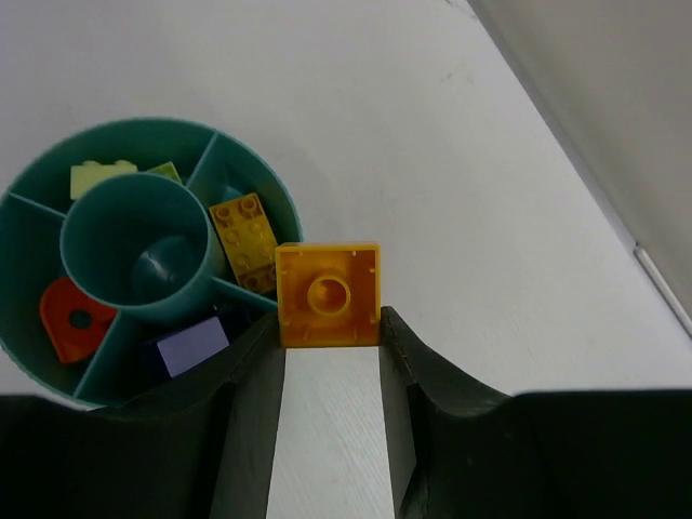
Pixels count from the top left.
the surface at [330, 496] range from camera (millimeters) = 281
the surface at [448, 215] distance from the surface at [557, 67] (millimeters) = 186
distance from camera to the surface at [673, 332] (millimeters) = 360
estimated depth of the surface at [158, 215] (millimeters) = 236
